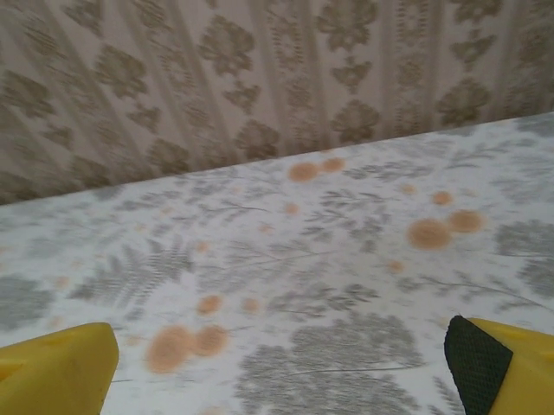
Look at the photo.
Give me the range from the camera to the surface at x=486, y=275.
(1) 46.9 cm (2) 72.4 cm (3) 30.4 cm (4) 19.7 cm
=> (3) 30.4 cm
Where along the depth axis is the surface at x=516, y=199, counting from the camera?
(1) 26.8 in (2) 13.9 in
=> (2) 13.9 in
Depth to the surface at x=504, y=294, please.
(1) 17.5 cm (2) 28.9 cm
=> (2) 28.9 cm
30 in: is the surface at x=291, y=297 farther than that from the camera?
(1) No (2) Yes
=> (1) No
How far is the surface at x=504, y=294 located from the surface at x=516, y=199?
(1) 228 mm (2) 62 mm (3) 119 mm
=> (3) 119 mm
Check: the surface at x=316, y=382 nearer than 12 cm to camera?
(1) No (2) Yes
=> (1) No
